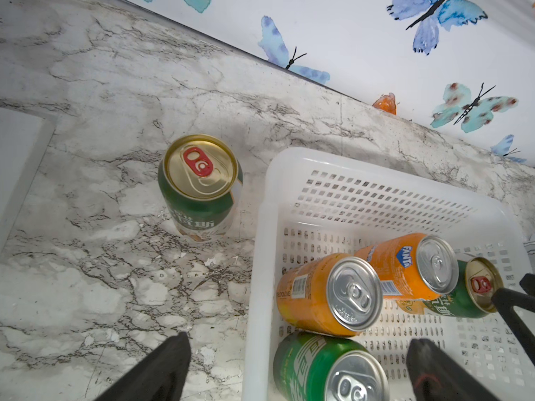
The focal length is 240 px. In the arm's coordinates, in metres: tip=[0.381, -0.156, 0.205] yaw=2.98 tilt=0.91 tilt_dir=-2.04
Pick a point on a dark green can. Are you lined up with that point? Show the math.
Dark green can: pixel (466, 302)
Where the gripper would land if lowered straight down: (254, 334)
Offset right in the image ≈ 0.211 m
Offset up in the image ≈ 0.022 m
Image right, in the arm's axes = (cos(yaw), sin(yaw)) = (cos(2.98), sin(2.98)) = (-0.987, 0.161)
Image up, in the arm's axes = (-sin(yaw), cos(yaw)) = (-0.161, -0.987)
Move = offset right × image right + offset up × image up = 0.211 × (-0.987, 0.161) + 0.022 × (-0.161, -0.987) = (-0.212, 0.012) m
Target = tip + move = (0.381, -0.156) + (-0.212, 0.012) = (0.169, -0.144) m
Distance to move = √((-0.212)² + 0.012²) = 0.212 m
Lined up (within 0.02 m)? 0.212 ≥ 0.02, so no
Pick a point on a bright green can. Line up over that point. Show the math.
Bright green can: pixel (330, 379)
Where the gripper would land if lowered straight down: (254, 334)
Offset right in the image ≈ 0.052 m
Offset up in the image ≈ -0.028 m
Image right, in the arm's axes = (cos(yaw), sin(yaw)) = (cos(2.98), sin(2.98)) = (-0.987, 0.161)
Image up, in the arm's axes = (-sin(yaw), cos(yaw)) = (-0.161, -0.987)
Move = offset right × image right + offset up × image up = 0.052 × (-0.987, 0.161) + (-0.028) × (-0.161, -0.987) = (-0.047, 0.036) m
Target = tip + move = (0.381, -0.156) + (-0.047, 0.036) = (0.334, -0.120) m
Distance to move = √((-0.047)² + 0.036²) = 0.059 m
Lined up before the move (within 0.02 m)? 0.059 ≥ 0.02, so no
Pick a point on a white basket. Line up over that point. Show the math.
White basket: pixel (337, 204)
Where the gripper would land if lowered straight down: (254, 334)
Offset right in the image ≈ 0.105 m
Offset up in the image ≈ 0.132 m
Image right, in the arm's axes = (cos(yaw), sin(yaw)) = (cos(2.98), sin(2.98)) = (-0.987, 0.161)
Image up, in the arm's axes = (-sin(yaw), cos(yaw)) = (-0.161, -0.987)
Move = offset right × image right + offset up × image up = 0.105 × (-0.987, 0.161) + 0.132 × (-0.161, -0.987) = (-0.125, -0.113) m
Target = tip + move = (0.381, -0.156) + (-0.125, -0.113) = (0.256, -0.269) m
Distance to move = √((-0.125)² + (-0.113)²) = 0.169 m
Lined up before the move (within 0.02 m)? 0.169 ≥ 0.02, so no
